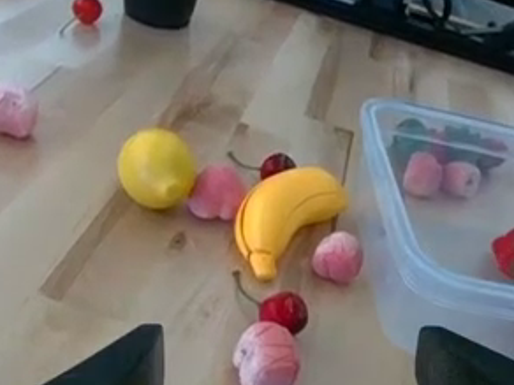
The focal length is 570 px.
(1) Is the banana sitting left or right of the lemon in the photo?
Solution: Right.
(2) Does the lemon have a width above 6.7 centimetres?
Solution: No.
